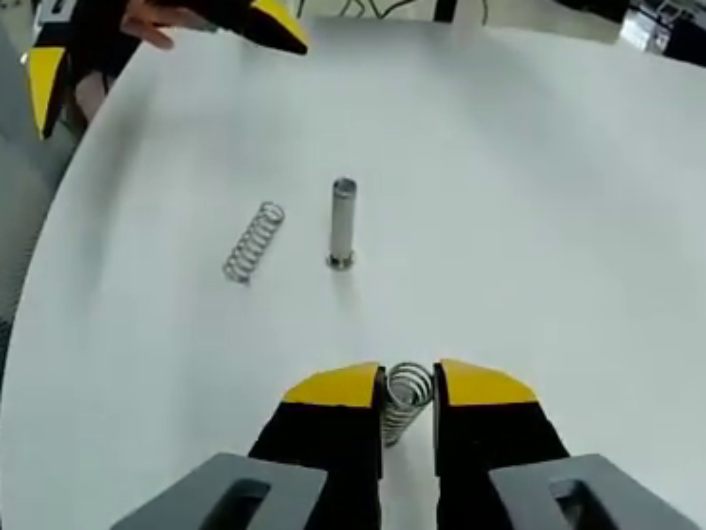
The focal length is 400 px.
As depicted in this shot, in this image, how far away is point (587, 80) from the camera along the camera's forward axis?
42.6 cm

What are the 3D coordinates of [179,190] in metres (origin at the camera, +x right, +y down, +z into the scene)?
(-0.120, -0.046, 0.257)

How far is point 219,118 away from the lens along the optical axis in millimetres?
310

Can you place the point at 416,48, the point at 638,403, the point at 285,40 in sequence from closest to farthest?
the point at 638,403 < the point at 285,40 < the point at 416,48

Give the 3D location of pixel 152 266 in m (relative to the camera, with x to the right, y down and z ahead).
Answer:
(-0.118, 0.005, 0.218)

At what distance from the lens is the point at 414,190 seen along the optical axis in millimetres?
272

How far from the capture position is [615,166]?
1.020ft

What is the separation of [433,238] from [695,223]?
0.854ft

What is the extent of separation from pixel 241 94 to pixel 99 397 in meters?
0.281

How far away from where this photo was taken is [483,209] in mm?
265

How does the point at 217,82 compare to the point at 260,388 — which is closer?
the point at 260,388

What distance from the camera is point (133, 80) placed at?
34.6cm

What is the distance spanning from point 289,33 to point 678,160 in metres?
0.421

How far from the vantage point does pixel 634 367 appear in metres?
0.191

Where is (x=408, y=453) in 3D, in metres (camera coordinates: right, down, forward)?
(0.023, 0.086, 0.168)

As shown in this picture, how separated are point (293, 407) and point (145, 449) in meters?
0.120

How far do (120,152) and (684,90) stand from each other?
2.698 feet

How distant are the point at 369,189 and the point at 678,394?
0.246m

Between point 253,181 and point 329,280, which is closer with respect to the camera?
point 329,280

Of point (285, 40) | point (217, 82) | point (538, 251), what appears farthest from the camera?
point (217, 82)

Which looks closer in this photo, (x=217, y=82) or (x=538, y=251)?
(x=538, y=251)

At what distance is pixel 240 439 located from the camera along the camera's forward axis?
0.167 meters

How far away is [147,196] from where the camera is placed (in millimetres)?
251
